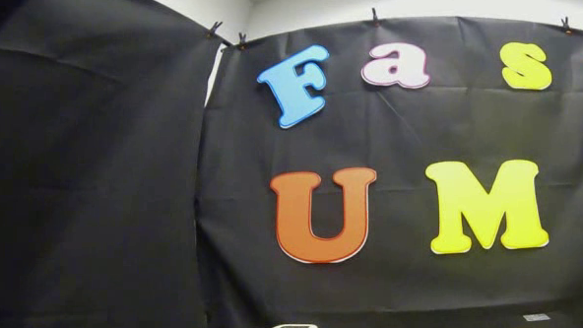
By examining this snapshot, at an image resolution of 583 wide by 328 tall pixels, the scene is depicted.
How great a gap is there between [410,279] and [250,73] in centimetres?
95.7

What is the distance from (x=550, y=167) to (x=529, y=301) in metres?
0.442

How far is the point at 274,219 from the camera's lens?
2.964ft

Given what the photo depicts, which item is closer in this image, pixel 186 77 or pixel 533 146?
pixel 533 146

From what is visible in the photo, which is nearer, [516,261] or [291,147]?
[516,261]

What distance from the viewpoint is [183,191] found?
926 mm

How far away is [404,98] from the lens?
916mm

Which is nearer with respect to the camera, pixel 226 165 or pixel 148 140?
pixel 148 140

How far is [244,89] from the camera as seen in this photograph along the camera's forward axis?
3.645ft

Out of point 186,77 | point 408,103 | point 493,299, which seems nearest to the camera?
point 493,299

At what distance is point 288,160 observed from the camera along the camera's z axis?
96.0 cm

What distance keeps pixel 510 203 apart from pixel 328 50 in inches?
33.01

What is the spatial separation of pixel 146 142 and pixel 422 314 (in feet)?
3.074

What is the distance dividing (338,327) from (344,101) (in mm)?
752

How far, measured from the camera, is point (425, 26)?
1.011 m

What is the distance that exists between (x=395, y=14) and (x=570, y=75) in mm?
732

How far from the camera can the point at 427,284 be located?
2.256 ft

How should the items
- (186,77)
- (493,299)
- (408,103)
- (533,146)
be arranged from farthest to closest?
1. (186,77)
2. (408,103)
3. (533,146)
4. (493,299)

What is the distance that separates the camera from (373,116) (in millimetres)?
925

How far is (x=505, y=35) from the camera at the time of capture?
0.883 meters

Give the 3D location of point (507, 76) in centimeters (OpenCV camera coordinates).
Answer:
(64.7, -37.4, 82.1)

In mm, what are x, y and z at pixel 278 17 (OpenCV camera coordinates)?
(-132, -792, 1356)

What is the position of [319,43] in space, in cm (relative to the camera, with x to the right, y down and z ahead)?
(6.3, -50.8, 109.9)
